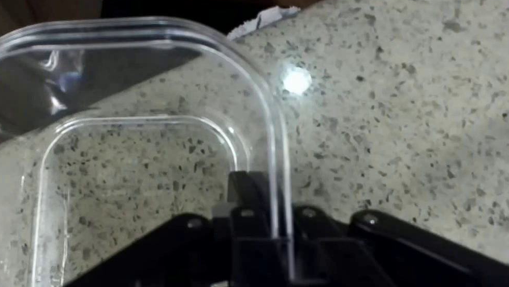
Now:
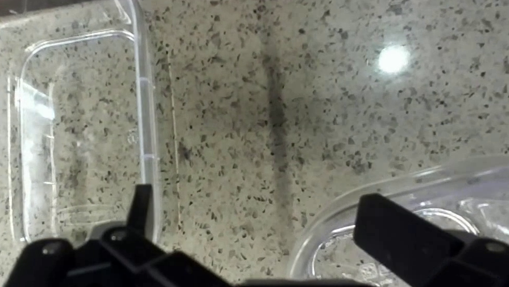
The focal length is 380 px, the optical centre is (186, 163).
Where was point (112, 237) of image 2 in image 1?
on the gripper
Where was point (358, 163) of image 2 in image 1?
[503, 216]
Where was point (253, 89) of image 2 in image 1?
[334, 164]
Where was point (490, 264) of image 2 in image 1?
on the gripper
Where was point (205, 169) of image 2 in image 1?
out of view
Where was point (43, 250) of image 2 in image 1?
on the gripper
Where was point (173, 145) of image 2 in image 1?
hidden
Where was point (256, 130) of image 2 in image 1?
hidden
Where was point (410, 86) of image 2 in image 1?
out of view
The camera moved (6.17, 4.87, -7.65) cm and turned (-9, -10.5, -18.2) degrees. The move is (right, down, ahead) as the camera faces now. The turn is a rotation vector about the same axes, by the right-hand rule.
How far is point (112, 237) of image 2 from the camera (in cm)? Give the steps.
Same point in image 1: it moves with the camera, so can't triangulate
Depth ≈ 11.4 cm
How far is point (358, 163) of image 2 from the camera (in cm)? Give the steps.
Same point in image 1: (503, 216)
Lens distortion: small
Corrected for the turn = (503, 216) rotated by (9, 10.5, 18.2) degrees = (598, 284)
Shift in x = 598 - 358 = 240 px
Pixels from centre = 598 - 186 = 412 px
Depth = (focal length · move right - pixels from centre · move ahead) / shift = (380 · 6.17 - 412 · (-7.65)) / 240 = (2344.6 - (-3151.8)) / 240 = 5496.4 / 240 = 22.9 cm
